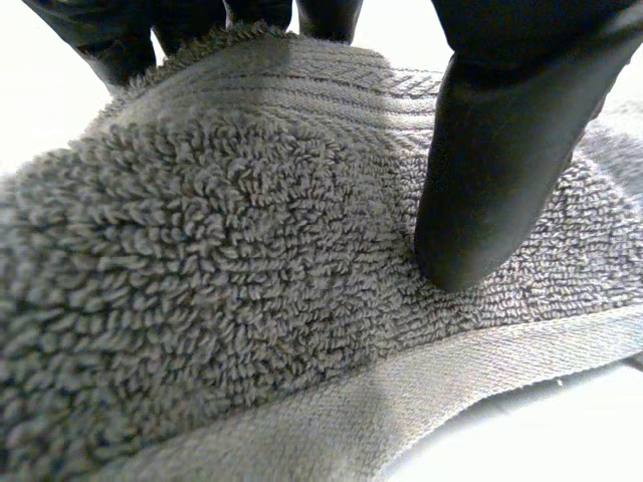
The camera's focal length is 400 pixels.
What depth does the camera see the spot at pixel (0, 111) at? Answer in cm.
51.1 cm
